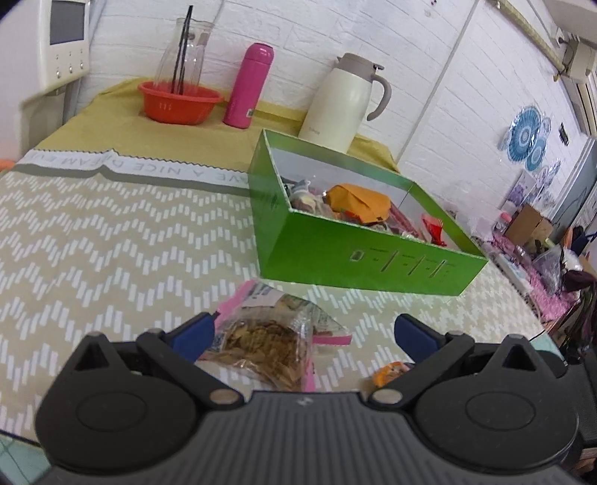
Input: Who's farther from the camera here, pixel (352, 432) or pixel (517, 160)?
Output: Pixel (517, 160).
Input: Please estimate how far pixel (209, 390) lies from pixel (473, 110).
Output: 111.2 centimeters.
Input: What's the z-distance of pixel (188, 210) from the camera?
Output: 25.7 centimeters.
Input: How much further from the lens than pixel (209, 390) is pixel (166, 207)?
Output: 18.7 centimeters.
